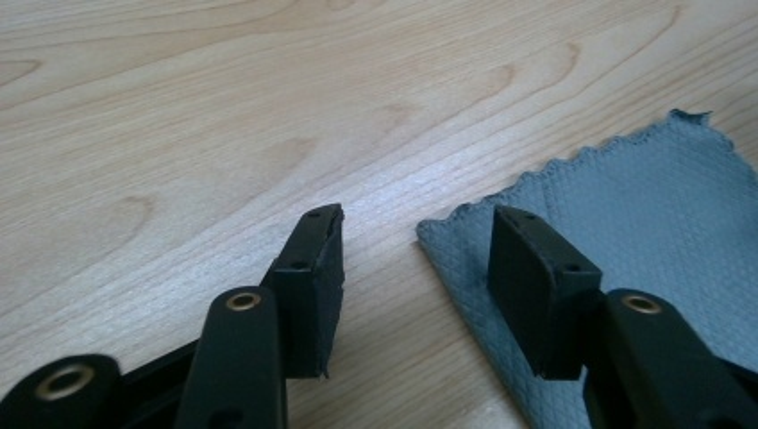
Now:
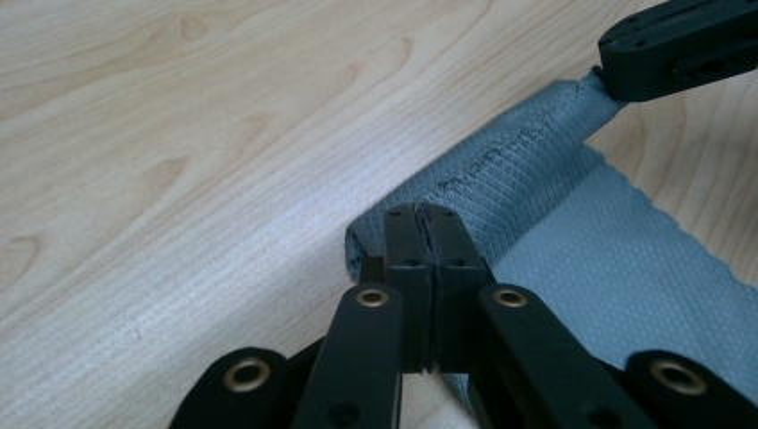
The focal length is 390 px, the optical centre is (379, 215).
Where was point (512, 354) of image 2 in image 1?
on the gripper
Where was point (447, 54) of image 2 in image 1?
[620, 70]
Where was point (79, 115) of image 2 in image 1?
[211, 73]
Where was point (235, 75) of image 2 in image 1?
[378, 56]
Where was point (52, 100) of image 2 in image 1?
[187, 53]
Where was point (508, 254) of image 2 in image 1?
hidden
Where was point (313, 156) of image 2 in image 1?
[456, 163]
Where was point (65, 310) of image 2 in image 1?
[166, 289]
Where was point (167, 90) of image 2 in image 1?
[304, 60]
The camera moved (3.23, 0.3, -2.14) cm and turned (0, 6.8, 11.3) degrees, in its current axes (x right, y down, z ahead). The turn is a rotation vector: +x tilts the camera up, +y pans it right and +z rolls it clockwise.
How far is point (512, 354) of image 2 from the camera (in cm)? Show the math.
In image 1: it moves with the camera, so can't triangulate
Estimated depth ≈ 5.6 cm
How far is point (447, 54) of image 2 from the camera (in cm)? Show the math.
In image 1: (620, 70)
Lens distortion: small
Corrected for the turn = (620, 70) rotated by (0, -6.8, -11.3) degrees = (530, 41)
Disparity in x = 530 − 447 = 83 px
Pixels from centre = 530 − 379 = 151 px
Depth = (focal length × move right − pixels from centre × move ahead) / disparity = (390 × 3.23 − 151 × (-2.14)) / 83 = (1259.7 − (-323.14)) / 83 = 1582.84 / 83 = 19.1 cm
